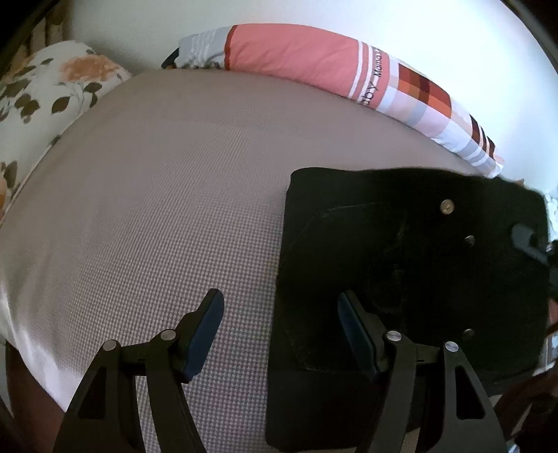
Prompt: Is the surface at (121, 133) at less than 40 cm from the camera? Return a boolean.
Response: True

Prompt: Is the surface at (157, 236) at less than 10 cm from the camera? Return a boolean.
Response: False

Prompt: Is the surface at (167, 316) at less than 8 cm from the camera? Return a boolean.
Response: False

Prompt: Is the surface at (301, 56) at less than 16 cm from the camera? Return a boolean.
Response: False

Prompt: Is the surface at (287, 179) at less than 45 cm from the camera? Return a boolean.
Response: True

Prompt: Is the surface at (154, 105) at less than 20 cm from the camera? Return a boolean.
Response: False

